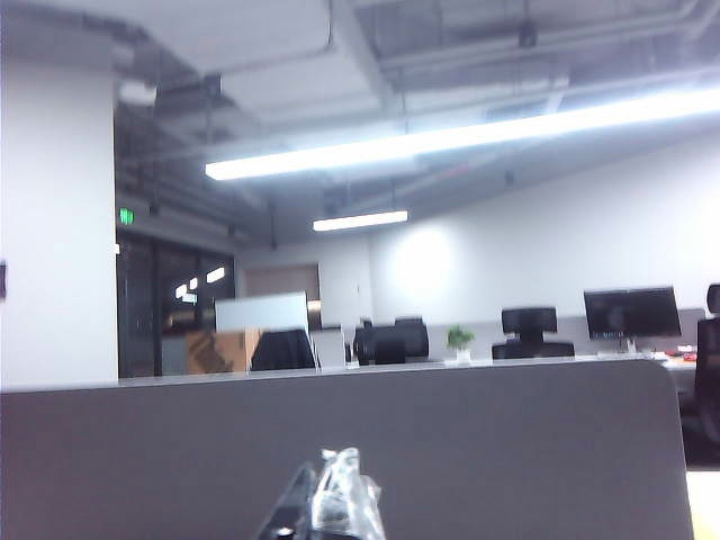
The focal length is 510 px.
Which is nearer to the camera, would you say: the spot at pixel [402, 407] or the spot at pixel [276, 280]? The spot at pixel [402, 407].
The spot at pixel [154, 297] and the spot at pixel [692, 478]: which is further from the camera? The spot at pixel [154, 297].
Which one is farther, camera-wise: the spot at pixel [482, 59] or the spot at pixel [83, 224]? The spot at pixel [482, 59].
